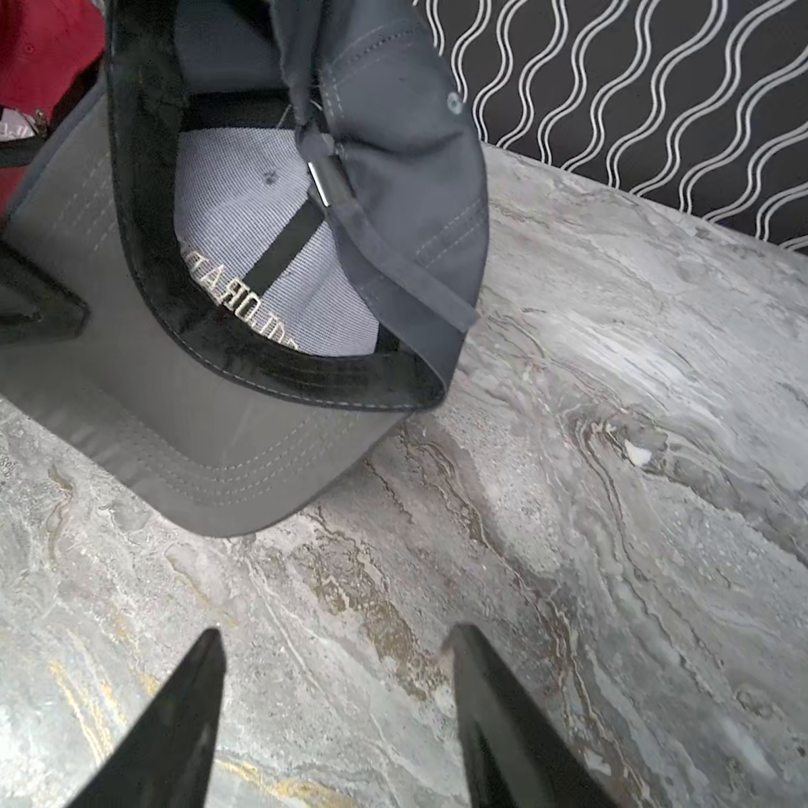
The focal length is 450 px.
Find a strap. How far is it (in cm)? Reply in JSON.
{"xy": [302, 225], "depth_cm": 25.0}
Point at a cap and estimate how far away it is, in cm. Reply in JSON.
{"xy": [262, 228], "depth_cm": 24.9}
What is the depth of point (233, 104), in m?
0.232
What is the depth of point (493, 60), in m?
0.507
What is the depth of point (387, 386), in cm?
24.6
